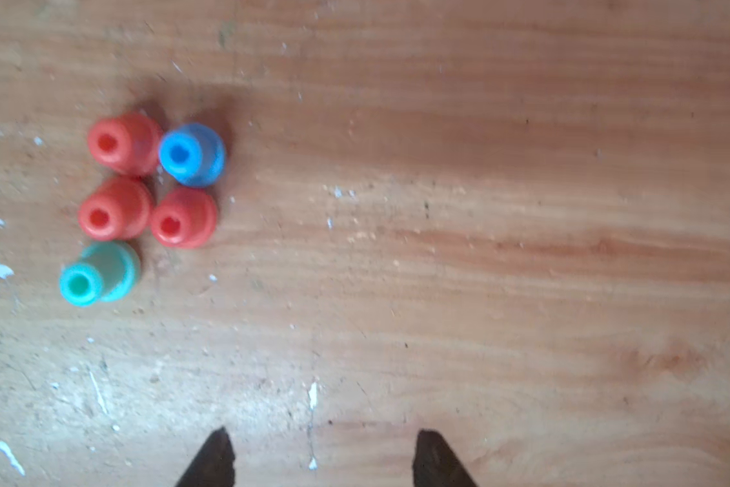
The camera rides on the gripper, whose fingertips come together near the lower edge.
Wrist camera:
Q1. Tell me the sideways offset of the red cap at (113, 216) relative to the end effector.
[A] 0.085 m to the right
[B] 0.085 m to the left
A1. B

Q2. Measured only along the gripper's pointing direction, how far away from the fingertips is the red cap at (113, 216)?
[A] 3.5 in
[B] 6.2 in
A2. A

